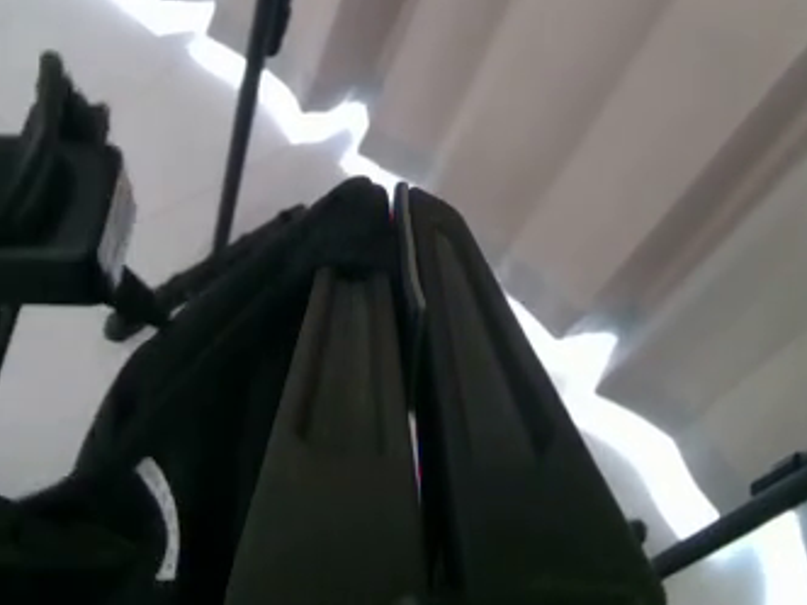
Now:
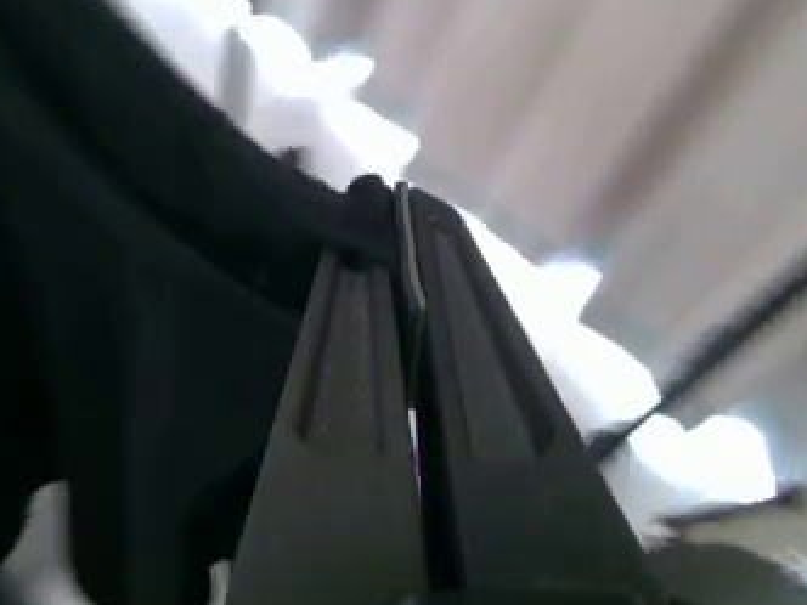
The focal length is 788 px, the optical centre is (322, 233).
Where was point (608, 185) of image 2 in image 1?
[640, 255]
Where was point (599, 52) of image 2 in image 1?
[633, 116]
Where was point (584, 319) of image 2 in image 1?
[607, 389]
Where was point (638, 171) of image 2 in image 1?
[673, 242]
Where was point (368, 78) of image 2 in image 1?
[368, 130]
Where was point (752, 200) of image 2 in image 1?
[804, 281]
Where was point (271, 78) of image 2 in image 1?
[271, 129]
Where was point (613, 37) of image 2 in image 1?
[650, 101]
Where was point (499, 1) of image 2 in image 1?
[521, 56]
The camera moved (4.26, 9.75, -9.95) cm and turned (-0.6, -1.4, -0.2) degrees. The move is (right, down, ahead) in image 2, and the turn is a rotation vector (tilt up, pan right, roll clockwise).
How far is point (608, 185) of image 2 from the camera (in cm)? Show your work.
Match in image 1: (640, 255)
Lens distortion: small
With the camera's turn undone = (640, 255) rotated by (0.6, 1.4, 0.2) degrees = (662, 248)
Parallax in y = 248 − 185 = 63 px
Pixels from centre = 248 − 233 = 15 px
Depth = (focal length × move down − pixels from centre × move ahead) / parallax = (788 × 9.75 − 15 × (-9.95)) / 63 = (7683 − (-149.25)) / 63 = 7832.25 / 63 = 124.3 cm
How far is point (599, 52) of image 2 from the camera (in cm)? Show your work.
Match in image 1: (633, 116)
Lens distortion: small
With the camera's turn undone = (633, 116) rotated by (0.6, 1.4, 0.2) degrees = (656, 107)
Parallax in x = 656 − 599 = 57 px
Pixels from centre = 656 − 322 = 334 px
Depth = (focal length × move right − pixels from centre × move ahead) / parallax = (788 × 4.26 − 334 × (-9.95)) / 57 = (3356.88 − (-3323.3)) / 57 = 6680.18 / 57 = 117.2 cm
